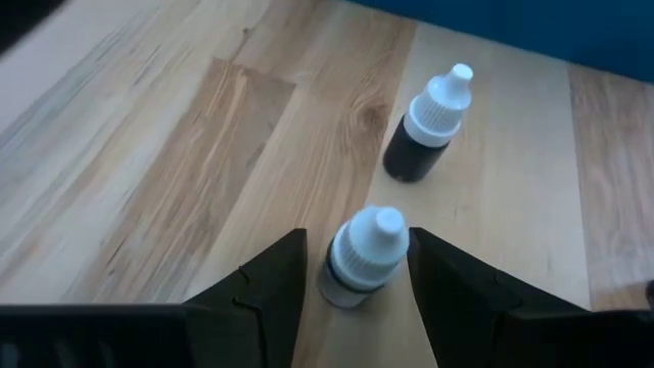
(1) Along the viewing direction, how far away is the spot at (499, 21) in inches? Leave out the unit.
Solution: 7.0
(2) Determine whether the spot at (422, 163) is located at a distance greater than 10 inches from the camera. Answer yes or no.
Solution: No
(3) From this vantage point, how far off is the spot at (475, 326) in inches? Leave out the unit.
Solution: 2.5
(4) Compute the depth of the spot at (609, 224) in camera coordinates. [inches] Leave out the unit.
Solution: 5.4
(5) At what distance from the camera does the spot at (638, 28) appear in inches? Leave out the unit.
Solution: 6.5
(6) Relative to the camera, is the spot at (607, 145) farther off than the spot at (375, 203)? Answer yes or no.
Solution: Yes
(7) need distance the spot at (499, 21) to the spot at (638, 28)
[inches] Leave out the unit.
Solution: 2.5
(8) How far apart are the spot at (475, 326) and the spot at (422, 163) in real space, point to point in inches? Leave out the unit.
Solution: 2.7
